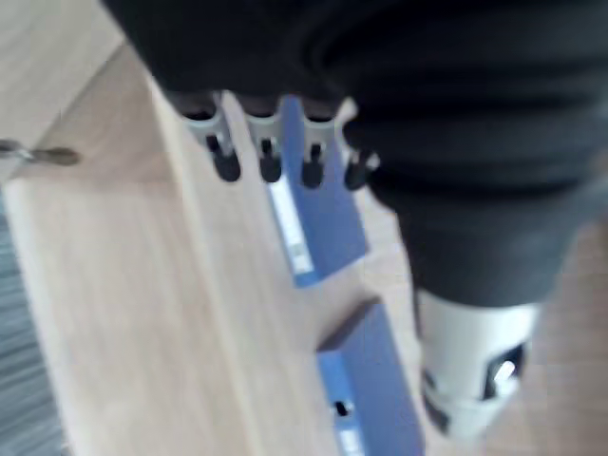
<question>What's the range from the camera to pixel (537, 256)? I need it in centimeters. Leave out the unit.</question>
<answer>6.6</answer>
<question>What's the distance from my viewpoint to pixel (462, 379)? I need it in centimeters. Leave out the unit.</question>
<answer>9.6</answer>
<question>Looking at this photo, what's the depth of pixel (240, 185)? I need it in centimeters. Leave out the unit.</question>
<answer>32.2</answer>
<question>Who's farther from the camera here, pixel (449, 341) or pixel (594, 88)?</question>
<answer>pixel (449, 341)</answer>
